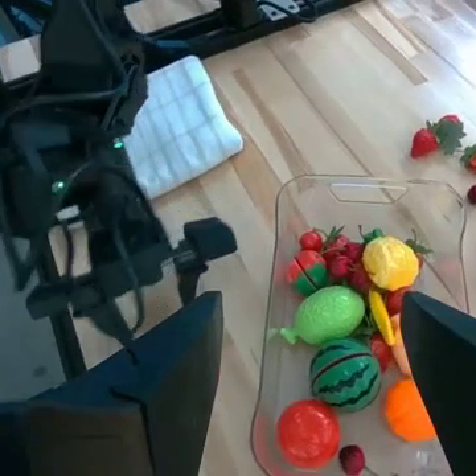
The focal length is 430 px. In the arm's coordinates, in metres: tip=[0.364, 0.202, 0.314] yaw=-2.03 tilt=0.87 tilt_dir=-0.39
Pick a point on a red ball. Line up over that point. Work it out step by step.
Red ball: pixel (308, 427)
Spot straight below the gripper: (322, 421)
Gap right in the picture ≈ -0.012 m
Gap up in the picture ≈ -0.006 m
Picture right, in the arm's axes = (cos(yaw), sin(yaw)) = (cos(-2.03), sin(-2.03)) = (-0.443, -0.896)
Picture up, in the arm's axes = (-sin(yaw), cos(yaw)) = (0.896, -0.443)
Move = gap right × picture right + gap up × picture up = -0.012 × (-0.443, -0.896) + (-0.006) × (0.896, -0.443) = (0.000, 0.013) m
Goal = tip + move = (0.364, 0.202) + (0.000, 0.013) = (0.364, 0.215) m
Length of the move = √(0.000² + 0.013²) = 0.013 m
Already lined up (within 0.02 m)? 0.013 < 0.02, so yes
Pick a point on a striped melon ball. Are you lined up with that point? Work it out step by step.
Striped melon ball: pixel (344, 364)
Spot straight below the gripper: (322, 421)
Gap right in the picture ≈ 0.019 m
Gap up in the picture ≈ 0.042 m
Picture right, in the arm's axes = (cos(yaw), sin(yaw)) = (cos(-2.03), sin(-2.03)) = (-0.443, -0.896)
Picture up, in the arm's axes = (-sin(yaw), cos(yaw)) = (0.896, -0.443)
Move = gap right × picture right + gap up × picture up = 0.019 × (-0.443, -0.896) + 0.042 × (0.896, -0.443) = (0.029, -0.036) m
Goal = tip + move = (0.364, 0.202) + (0.029, -0.036) = (0.393, 0.166) m
Length of the move = √(0.029² + (-0.036)²) = 0.046 m
Lined up (within 0.02 m)? 0.046 ≥ 0.02, so no
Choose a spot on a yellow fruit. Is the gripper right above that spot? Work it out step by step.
Yellow fruit: pixel (392, 263)
Spot straight below the gripper: (322, 421)
Gap right in the picture ≈ 0.069 m
Gap up in the picture ≈ 0.133 m
Picture right, in the arm's axes = (cos(yaw), sin(yaw)) = (cos(-2.03), sin(-2.03)) = (-0.443, -0.896)
Picture up, in the arm's axes = (-sin(yaw), cos(yaw)) = (0.896, -0.443)
Move = gap right × picture right + gap up × picture up = 0.069 × (-0.443, -0.896) + 0.133 × (0.896, -0.443) = (0.089, -0.121) m
Goal = tip + move = (0.364, 0.202) + (0.089, -0.121) = (0.453, 0.081) m
Length of the move = √(0.089² + (-0.121)²) = 0.150 m
Lined up (within 0.02 m)? 0.150 ≥ 0.02, so no
